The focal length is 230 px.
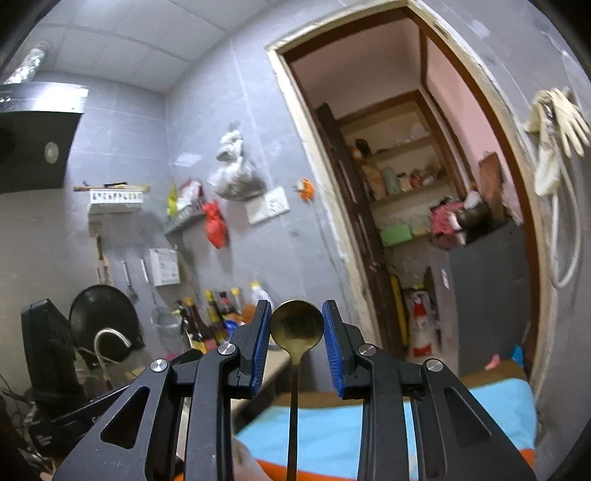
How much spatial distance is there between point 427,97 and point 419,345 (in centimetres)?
201.8

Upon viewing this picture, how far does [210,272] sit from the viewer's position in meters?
1.003

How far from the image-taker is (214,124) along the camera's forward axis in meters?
0.906

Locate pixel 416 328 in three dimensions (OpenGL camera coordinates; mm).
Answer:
(908, -597, -1418)

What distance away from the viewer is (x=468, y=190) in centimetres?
137.1

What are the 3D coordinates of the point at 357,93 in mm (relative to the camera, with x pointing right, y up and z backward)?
(596, 1428, -1702)

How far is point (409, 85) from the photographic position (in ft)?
4.778

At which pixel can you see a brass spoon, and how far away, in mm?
[296,328], 116 mm

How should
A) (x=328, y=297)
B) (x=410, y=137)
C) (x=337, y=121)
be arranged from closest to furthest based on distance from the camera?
(x=328, y=297) → (x=410, y=137) → (x=337, y=121)

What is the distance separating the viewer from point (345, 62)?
1.394m

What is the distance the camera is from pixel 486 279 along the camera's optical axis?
75.8 cm

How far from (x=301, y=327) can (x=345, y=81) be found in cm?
221.1

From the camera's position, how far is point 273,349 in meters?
0.762

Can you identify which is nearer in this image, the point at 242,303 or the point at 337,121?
the point at 242,303

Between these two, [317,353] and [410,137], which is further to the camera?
[410,137]

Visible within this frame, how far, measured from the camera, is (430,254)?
1.239 metres

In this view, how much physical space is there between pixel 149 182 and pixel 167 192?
0.124 meters

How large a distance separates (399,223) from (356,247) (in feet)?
4.318
